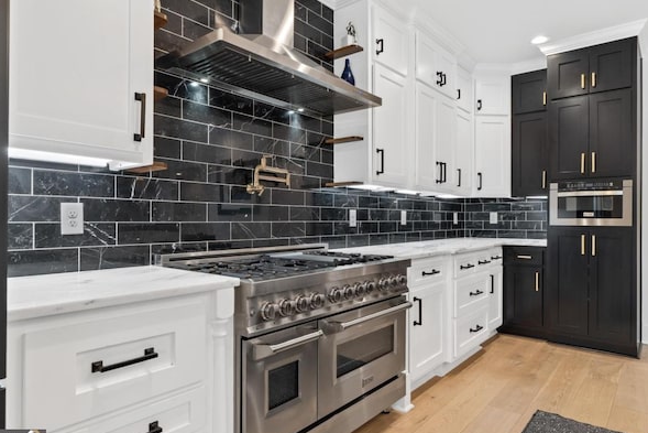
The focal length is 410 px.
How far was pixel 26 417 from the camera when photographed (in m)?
1.07

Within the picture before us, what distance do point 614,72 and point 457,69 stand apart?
1.32m

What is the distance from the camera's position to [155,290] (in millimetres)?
1317

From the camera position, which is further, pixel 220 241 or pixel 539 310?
pixel 539 310

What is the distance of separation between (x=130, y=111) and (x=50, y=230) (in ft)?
1.88

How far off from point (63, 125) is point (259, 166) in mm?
1087

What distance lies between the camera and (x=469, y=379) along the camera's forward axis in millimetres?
3014

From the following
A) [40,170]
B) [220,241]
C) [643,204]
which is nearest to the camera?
[40,170]

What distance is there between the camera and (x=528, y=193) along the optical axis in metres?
4.22

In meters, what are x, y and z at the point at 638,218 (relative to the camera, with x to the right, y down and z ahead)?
(2.73, 0.02, 3.54)

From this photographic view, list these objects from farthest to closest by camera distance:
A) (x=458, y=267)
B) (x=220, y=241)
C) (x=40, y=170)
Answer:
(x=458, y=267) → (x=220, y=241) → (x=40, y=170)

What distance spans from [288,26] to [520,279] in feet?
10.4

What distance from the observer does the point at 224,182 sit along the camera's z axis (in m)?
2.28

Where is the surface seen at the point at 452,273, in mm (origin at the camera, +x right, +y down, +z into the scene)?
(973, 432, 3097)

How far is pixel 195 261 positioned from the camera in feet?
6.78

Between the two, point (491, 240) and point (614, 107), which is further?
point (491, 240)

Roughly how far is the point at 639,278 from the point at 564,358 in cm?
106

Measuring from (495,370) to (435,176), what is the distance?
164cm

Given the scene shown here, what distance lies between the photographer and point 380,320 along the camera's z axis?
2263 millimetres

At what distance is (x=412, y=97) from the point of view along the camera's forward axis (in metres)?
3.23

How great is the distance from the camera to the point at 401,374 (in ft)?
8.15

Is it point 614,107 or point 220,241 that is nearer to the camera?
point 220,241

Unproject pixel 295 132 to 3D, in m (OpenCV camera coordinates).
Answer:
(-0.19, -0.55, 2.70)
